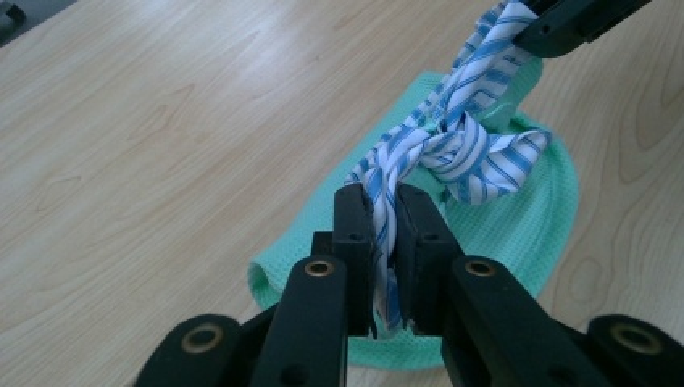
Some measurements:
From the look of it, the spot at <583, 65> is 238 mm from the camera.
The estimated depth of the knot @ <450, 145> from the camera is 99 mm.
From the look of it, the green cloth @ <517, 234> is 183 mm from the camera.
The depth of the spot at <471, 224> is 184 mm.
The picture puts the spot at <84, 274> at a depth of 197 mm.
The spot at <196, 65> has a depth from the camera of 273 mm.
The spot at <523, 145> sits 109 mm from the camera.
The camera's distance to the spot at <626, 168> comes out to 198 mm.
